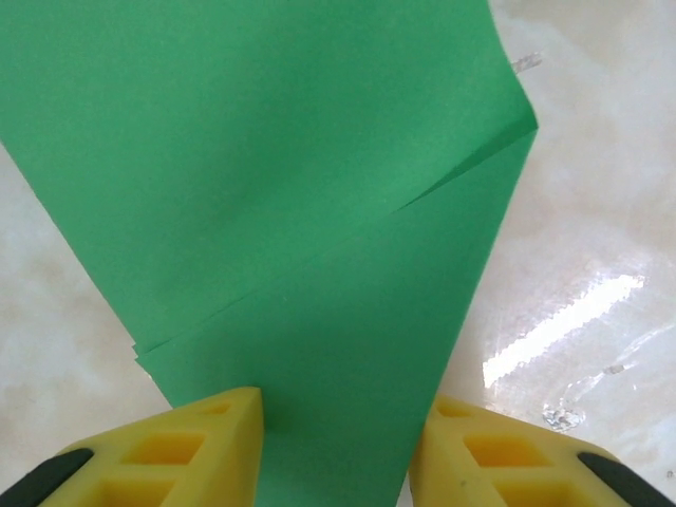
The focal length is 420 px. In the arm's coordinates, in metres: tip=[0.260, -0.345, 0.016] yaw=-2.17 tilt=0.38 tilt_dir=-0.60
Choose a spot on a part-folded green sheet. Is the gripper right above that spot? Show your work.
Part-folded green sheet: at (306, 211)
Going straight down, the gripper lands at: (334, 408)
Offset right in the picture ~ -0.006 m
Offset up in the picture ~ 0.044 m
Picture right, in the arm's axes = (cos(yaw), sin(yaw)) = (cos(-2.17), sin(-2.17)) = (-0.564, -0.826)
Picture up, in the arm's axes = (-sin(yaw), cos(yaw)) = (0.826, -0.564)
Move = offset right * picture right + offset up * picture up = -0.006 * (-0.564, -0.826) + 0.044 * (0.826, -0.564) = (0.040, -0.020) m
New position = tip + move = (0.260, -0.345) + (0.040, -0.020) = (0.300, -0.365) m
Length of the move = sqrt(0.040**2 + (-0.020)**2) = 0.045 m
Lined up (within 0.02 m)? 0.045 >= 0.02, so no
